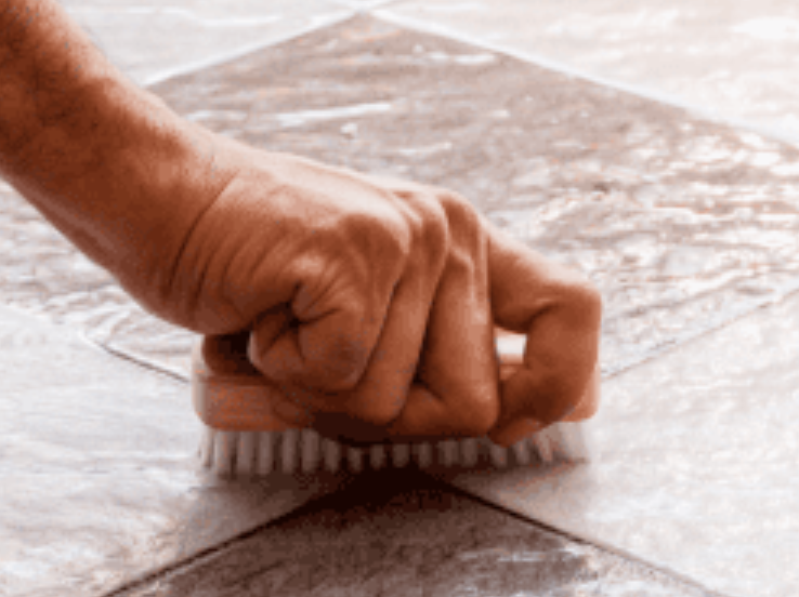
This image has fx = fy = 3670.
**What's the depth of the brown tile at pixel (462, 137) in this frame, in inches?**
Depth: 59.1 in.

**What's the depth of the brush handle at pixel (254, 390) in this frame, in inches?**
Depth: 48.7 in.

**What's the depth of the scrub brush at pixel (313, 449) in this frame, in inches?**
Depth: 49.4 in.

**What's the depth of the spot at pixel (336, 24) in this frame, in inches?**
Depth: 63.8 in.

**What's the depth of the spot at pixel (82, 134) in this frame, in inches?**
Depth: 47.5 in.

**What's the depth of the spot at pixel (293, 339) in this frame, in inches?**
Depth: 48.2 in.

